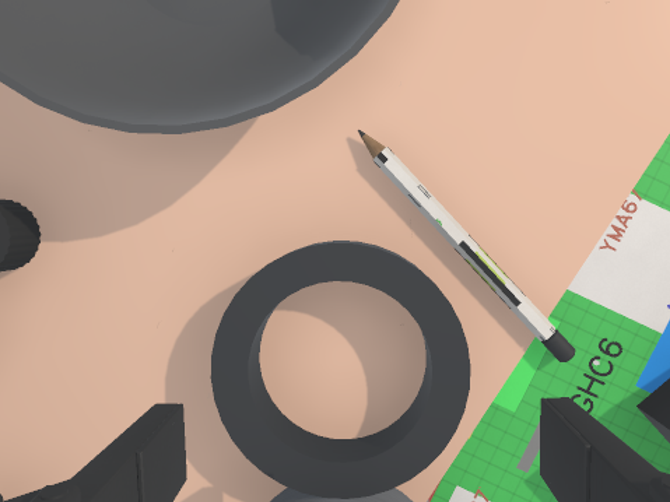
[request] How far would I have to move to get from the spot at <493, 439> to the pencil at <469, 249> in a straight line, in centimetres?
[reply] 9.0
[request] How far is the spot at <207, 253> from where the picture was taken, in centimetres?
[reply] 25.0
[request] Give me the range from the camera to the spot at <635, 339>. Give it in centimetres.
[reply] 24.3
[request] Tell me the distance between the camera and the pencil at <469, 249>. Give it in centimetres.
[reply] 23.5
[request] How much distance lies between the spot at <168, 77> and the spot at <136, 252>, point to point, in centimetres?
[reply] 7.9
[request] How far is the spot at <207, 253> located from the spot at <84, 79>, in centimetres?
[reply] 8.6
